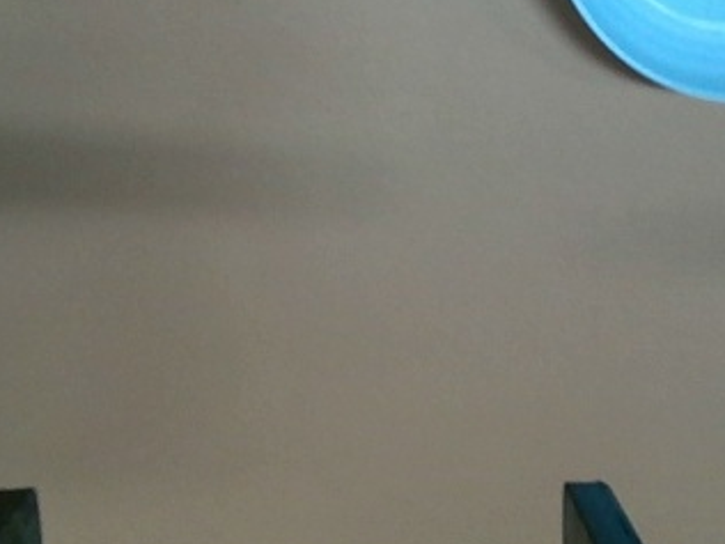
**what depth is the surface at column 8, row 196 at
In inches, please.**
It's 15.6 inches away.

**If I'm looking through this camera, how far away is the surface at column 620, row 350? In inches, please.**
The camera is 17.9 inches from the surface at column 620, row 350.

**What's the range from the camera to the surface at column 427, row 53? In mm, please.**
About 385 millimetres.

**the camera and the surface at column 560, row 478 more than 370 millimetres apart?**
Yes

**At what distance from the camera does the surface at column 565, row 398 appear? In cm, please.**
That's 46.3 centimetres.

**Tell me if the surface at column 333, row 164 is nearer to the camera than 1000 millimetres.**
Yes

